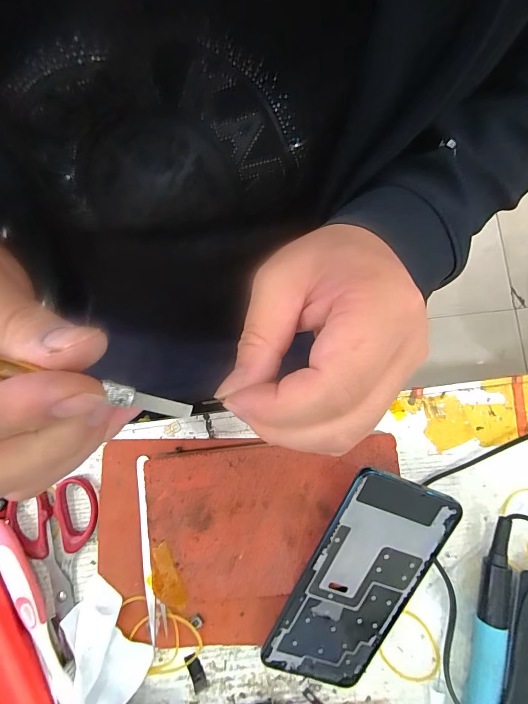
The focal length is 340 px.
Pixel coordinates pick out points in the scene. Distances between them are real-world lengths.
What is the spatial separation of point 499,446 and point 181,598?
26.1 cm

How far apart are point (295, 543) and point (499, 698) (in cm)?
16.8

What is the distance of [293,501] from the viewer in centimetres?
23.4

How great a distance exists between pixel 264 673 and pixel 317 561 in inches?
4.46

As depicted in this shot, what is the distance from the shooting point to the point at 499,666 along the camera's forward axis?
0.229 meters

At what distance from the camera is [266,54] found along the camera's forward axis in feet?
0.535

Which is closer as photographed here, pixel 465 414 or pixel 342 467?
pixel 342 467

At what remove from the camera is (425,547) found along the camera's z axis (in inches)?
8.67

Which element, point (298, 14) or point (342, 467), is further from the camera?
point (342, 467)

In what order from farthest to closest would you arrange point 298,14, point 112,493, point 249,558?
1. point 112,493
2. point 249,558
3. point 298,14

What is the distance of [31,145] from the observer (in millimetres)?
187

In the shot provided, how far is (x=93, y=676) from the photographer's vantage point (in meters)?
0.239

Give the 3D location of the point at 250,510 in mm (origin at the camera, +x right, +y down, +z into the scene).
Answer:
(-9, 109, 234)

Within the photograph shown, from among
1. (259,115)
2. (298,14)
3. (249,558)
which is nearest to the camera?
(298,14)

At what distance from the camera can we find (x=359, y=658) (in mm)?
239

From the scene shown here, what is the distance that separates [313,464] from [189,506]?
3.55 inches

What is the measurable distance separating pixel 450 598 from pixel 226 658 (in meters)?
0.171

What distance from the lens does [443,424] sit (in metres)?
0.270

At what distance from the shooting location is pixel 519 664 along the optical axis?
0.754 ft

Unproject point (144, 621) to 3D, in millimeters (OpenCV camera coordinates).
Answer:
(-88, 198, 250)

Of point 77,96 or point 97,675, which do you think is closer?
point 77,96

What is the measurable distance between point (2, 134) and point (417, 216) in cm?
23.0

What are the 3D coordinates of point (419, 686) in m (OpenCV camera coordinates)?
(0.114, 0.244, 0.248)
